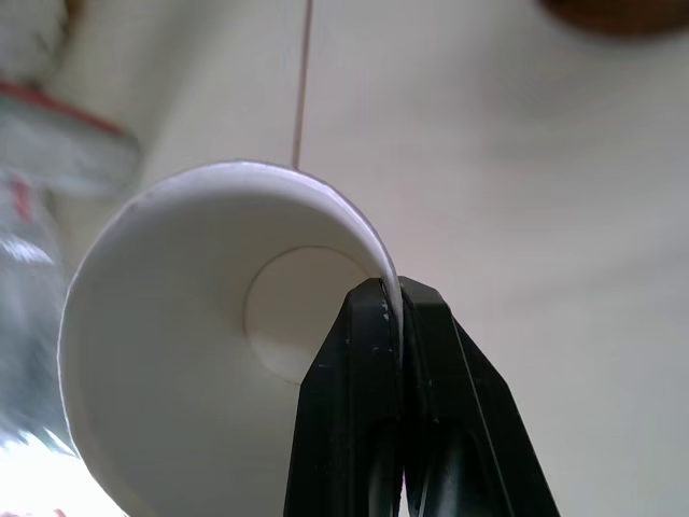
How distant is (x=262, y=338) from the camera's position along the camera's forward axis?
0.15m

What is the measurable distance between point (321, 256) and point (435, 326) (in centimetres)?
7.3

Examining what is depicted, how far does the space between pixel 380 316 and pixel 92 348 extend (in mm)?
61

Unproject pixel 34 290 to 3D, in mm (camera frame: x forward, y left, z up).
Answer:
(249, 183, -18)

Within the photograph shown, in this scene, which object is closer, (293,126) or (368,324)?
(368,324)

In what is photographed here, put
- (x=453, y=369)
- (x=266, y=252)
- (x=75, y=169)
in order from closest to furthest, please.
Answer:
(x=453, y=369)
(x=266, y=252)
(x=75, y=169)

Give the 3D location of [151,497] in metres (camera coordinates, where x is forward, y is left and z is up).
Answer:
(0.082, 0.037, -0.046)

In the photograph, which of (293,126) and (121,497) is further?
(293,126)

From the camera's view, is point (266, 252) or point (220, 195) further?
point (266, 252)

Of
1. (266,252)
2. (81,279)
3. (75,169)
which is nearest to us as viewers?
(81,279)

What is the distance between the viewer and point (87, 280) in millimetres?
86

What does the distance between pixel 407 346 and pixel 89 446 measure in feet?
0.21

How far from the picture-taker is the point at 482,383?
6.3 centimetres

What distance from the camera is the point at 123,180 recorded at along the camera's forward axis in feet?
0.85

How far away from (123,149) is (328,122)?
13.1 cm

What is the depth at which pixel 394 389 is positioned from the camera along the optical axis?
0.06m

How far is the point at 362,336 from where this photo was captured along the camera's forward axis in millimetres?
69

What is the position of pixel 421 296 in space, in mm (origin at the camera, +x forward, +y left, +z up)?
(77, -14, -7)

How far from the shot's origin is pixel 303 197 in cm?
7.9

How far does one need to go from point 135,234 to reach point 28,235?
0.22 m

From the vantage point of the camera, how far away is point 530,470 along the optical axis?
0.06 m

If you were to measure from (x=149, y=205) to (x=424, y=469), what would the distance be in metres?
0.07

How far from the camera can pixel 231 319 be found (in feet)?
0.47
